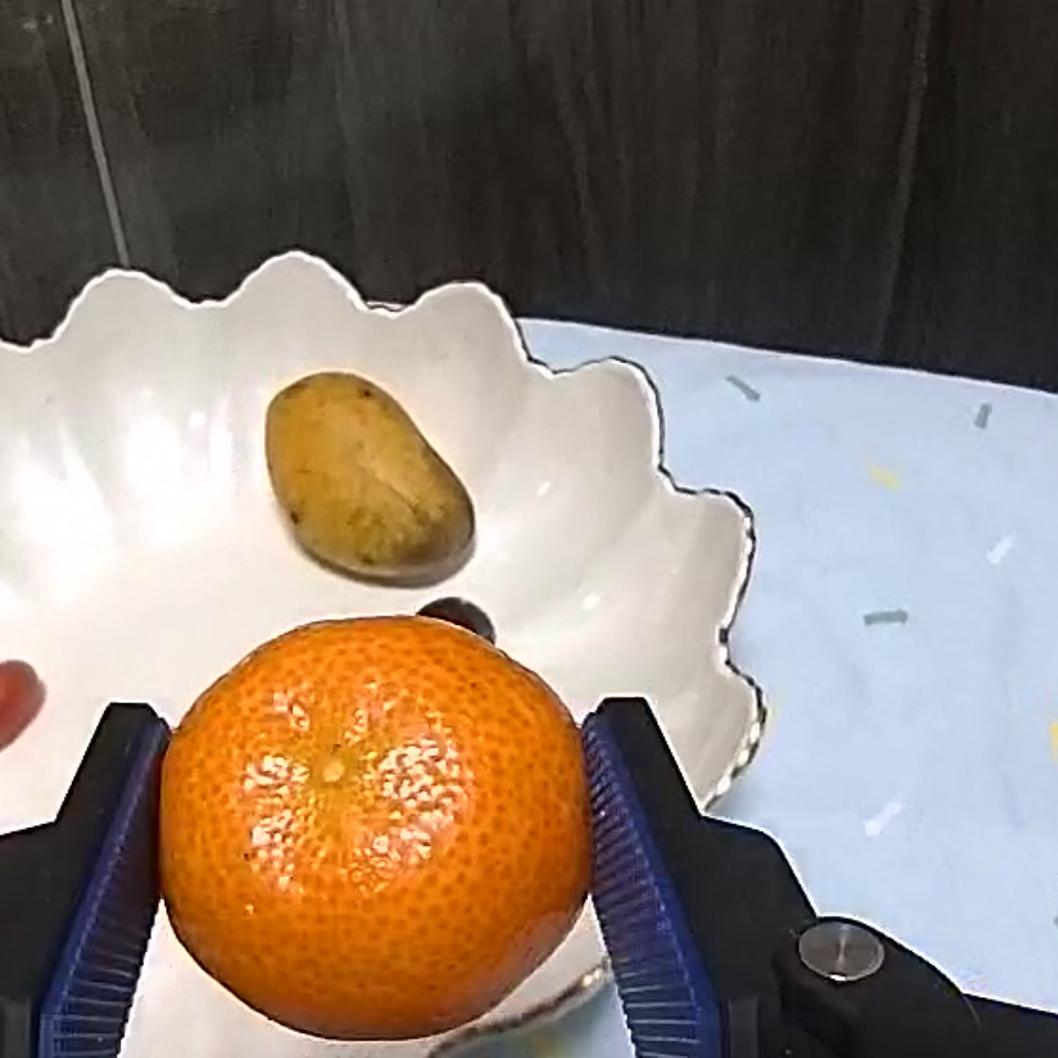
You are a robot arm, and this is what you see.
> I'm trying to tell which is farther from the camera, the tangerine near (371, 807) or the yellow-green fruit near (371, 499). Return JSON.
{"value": "yellow-green fruit"}
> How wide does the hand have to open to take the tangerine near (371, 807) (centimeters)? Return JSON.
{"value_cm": 4.0}
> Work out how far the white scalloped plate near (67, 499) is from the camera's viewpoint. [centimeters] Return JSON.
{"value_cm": 37.9}
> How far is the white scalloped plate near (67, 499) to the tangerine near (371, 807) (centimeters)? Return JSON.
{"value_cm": 29.8}
